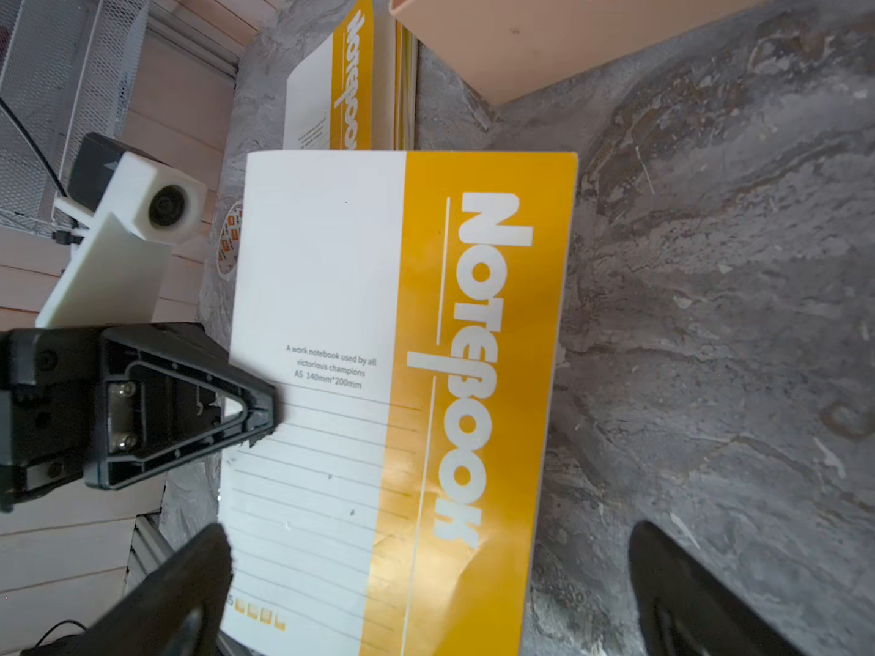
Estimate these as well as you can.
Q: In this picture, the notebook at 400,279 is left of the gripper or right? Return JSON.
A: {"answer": "left"}
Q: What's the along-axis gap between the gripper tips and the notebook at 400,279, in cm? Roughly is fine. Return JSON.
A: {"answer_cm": 9}
